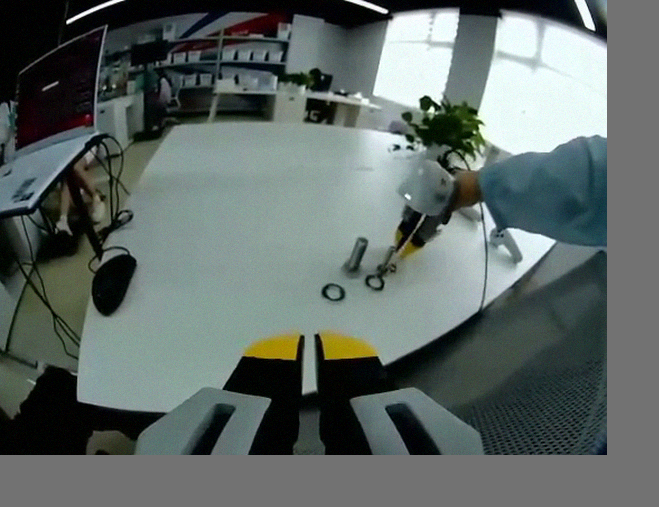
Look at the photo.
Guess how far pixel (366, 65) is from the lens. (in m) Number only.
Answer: 3.93
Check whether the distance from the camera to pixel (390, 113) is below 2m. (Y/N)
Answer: N
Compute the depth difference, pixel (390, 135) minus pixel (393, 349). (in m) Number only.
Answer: 1.11
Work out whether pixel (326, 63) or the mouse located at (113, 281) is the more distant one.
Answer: pixel (326, 63)
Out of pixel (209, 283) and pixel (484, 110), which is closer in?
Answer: pixel (209, 283)
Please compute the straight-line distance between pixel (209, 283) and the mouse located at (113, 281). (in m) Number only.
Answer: 0.16
